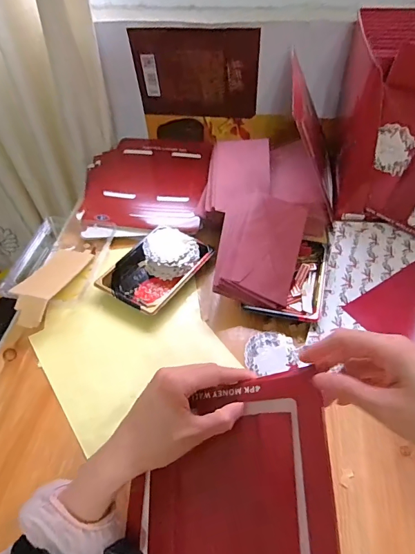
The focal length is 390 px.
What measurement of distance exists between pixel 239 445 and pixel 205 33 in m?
0.710

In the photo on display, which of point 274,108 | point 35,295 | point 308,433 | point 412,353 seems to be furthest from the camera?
point 274,108

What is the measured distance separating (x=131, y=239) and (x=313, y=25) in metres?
0.482

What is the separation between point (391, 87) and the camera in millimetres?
532

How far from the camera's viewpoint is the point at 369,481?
386 mm

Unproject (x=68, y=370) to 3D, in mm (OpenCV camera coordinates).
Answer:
(-182, 125, 503)

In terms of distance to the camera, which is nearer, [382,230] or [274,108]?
[382,230]

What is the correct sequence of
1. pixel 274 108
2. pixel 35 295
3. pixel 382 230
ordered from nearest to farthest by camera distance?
1. pixel 35 295
2. pixel 382 230
3. pixel 274 108

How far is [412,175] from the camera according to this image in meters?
0.588

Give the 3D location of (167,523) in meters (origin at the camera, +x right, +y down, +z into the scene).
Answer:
(-0.037, 0.226, 0.330)

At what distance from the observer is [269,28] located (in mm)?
718

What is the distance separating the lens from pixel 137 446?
314 mm

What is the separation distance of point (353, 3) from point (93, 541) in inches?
37.20

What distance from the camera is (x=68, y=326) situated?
55.1cm

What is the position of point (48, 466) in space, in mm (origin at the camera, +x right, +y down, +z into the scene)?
(-177, 212, 413)

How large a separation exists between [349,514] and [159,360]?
0.933ft

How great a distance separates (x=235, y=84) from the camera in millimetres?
798

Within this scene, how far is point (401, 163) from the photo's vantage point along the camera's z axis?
0.566 meters

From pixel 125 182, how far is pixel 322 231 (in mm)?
384

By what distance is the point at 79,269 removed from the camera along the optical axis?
61.0 centimetres

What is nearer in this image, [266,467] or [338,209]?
[266,467]

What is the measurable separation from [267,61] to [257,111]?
91 millimetres

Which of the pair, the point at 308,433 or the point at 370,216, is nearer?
the point at 308,433
